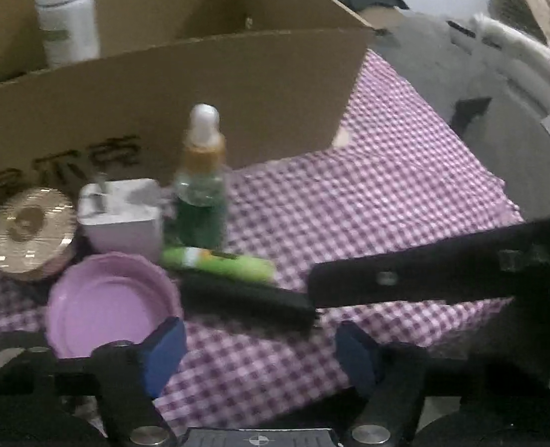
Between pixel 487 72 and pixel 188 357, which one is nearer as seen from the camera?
pixel 188 357

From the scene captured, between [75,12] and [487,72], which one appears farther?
[487,72]

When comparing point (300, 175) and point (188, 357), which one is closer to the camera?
point (188, 357)

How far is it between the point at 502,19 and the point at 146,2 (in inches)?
25.70

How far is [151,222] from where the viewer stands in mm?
181

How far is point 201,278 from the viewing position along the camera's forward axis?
0.198m

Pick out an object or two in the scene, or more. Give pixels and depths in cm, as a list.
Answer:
- checked cloth [360,209]: 26.6 cm
- cardboard box [139,109]: 18.7 cm
- white jar [67,21]: 24.1 cm

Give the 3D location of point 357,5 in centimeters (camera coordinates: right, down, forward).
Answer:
(38.8, -101.8, 151.2)

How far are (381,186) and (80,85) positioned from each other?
0.728ft

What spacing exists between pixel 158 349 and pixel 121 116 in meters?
0.136

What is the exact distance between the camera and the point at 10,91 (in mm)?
137

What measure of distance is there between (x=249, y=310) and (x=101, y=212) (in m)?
0.094

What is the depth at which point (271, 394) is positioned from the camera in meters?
0.181

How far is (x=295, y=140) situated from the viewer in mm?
267

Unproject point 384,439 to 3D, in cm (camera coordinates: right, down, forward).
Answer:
(2.1, 4.0, 5.9)

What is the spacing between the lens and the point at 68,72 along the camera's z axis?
0.483 feet

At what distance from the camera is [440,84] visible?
141.6cm

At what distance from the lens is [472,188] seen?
0.995 ft
